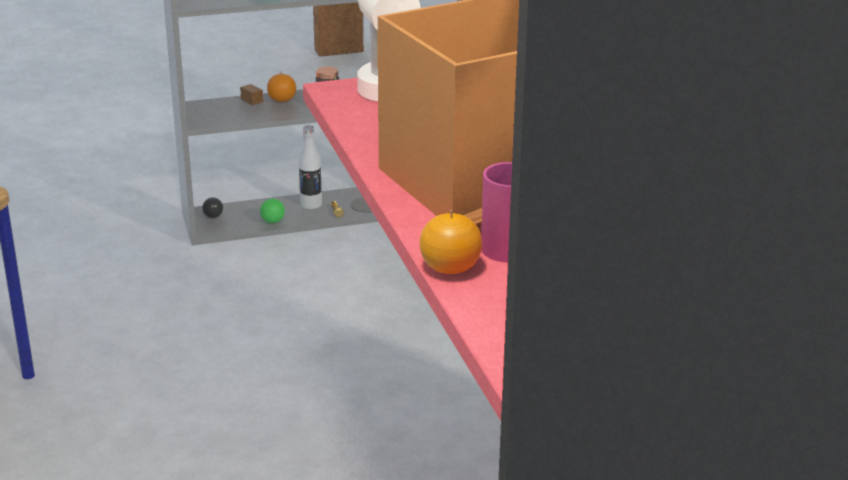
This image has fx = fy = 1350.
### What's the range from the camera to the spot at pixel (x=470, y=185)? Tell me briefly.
I'd estimate 169 cm.

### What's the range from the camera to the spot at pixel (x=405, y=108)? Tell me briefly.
I'd estimate 175 cm.

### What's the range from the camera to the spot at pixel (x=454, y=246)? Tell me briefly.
I'd estimate 157 cm.

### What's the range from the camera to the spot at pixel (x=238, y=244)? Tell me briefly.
I'd estimate 357 cm.

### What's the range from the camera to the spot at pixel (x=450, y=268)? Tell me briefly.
I'd estimate 158 cm.

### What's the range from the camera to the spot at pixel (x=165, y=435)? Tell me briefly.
I'd estimate 284 cm.

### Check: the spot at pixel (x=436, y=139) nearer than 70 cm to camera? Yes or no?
No

